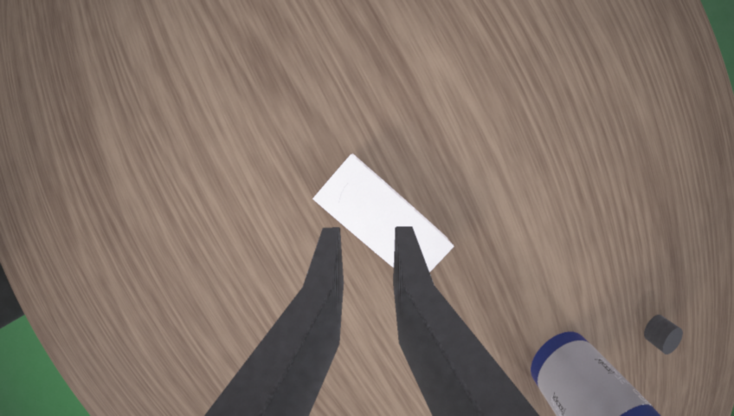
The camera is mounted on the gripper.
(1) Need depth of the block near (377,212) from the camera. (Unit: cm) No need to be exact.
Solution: Its depth is about 19 centimeters.
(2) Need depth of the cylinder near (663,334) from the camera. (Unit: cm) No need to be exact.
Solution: Its depth is about 20 centimeters.
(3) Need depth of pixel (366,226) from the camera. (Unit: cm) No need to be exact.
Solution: Its depth is about 19 centimeters.
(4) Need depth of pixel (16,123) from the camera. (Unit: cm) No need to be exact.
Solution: Its depth is about 20 centimeters.
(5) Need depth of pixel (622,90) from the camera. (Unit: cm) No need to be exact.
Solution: Its depth is about 20 centimeters.
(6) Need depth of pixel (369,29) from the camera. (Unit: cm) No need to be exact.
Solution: Its depth is about 19 centimeters.
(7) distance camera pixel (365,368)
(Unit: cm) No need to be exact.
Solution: Looks like 23 centimeters.
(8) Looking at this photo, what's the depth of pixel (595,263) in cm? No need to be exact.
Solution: I'd say 22 centimeters.
